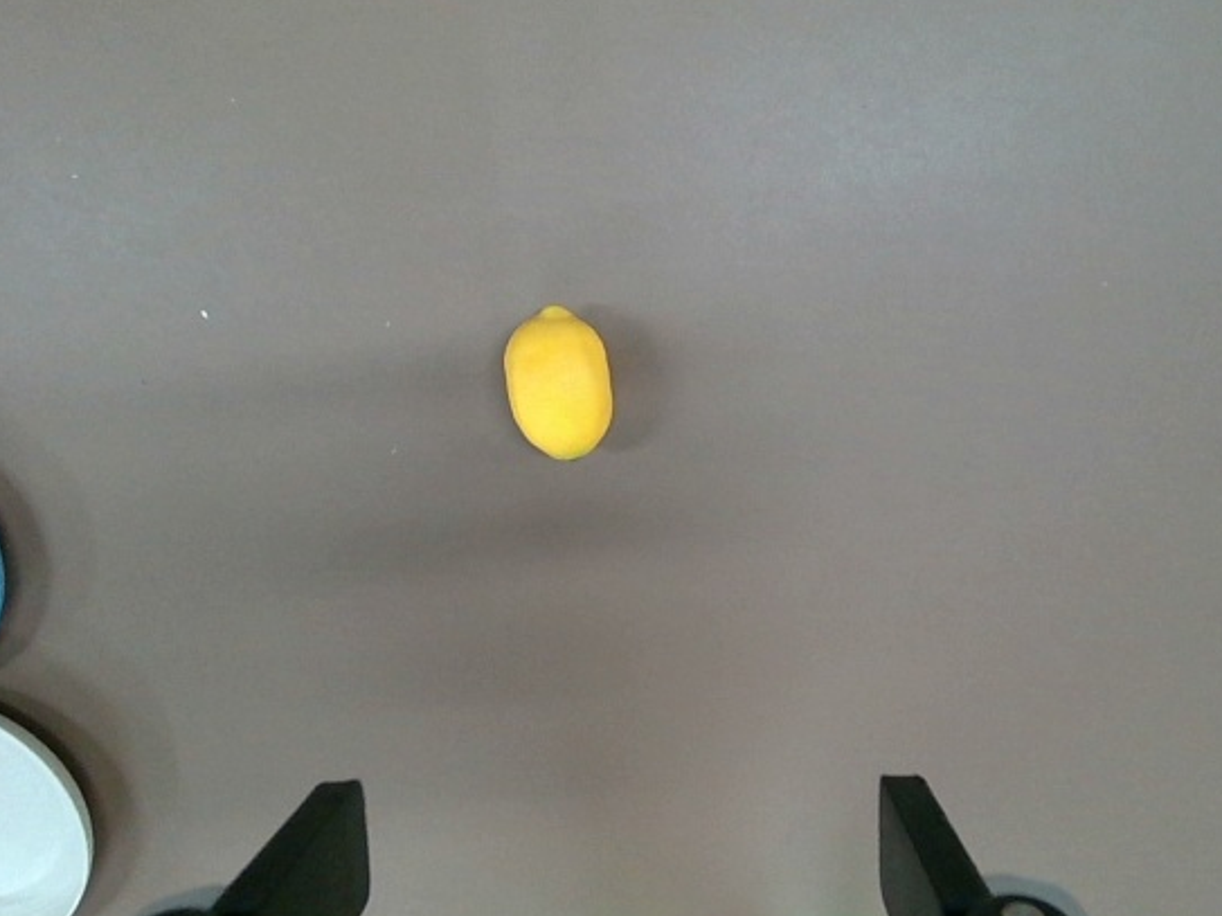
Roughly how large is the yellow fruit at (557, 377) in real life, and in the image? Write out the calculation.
Real span ≈ 8.9 cm
Endpoints: (546, 309), (571, 458)
Span in the image = sqrt((571 - 546)^2 + (458 - 309)^2) = 151 px
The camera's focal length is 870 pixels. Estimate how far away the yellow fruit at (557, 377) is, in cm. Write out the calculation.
Distance from the camera = focal length * real span / span in the image = 870 * 8.9 / 151 = 51.3 cm
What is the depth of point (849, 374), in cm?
54.7
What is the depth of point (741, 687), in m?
0.608
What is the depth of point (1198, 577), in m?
0.575
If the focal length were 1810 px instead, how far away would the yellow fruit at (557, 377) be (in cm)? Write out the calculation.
Distance from the camera = focal length * real span / span in the image = 1810 * 8.9 / 151 = 106.7 cm
